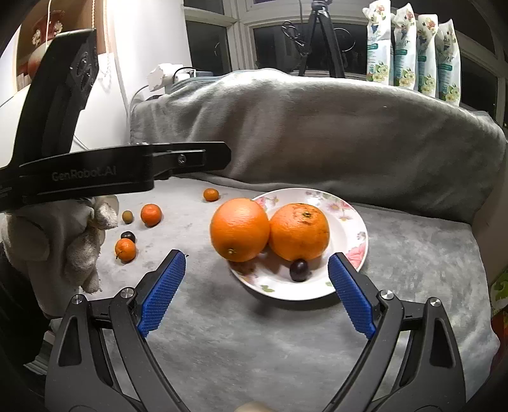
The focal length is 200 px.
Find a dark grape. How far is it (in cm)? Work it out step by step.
Location: (299, 269)
Endpoints: (289, 274), (309, 267)
Apparent size = √((309 - 289)² + (274 - 267)²) = 21 px
Real size ≈ 2.2 cm
Depth = focal length · real size / apparent size = 200 · 2.2 / 21 = 21.0 cm
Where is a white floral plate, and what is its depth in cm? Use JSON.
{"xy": [352, 212], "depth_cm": 24.1}
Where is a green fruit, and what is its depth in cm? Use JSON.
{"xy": [127, 216], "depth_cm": 32.4}
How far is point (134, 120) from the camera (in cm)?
41.0
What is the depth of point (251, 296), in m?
0.20
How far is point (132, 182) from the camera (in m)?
0.07
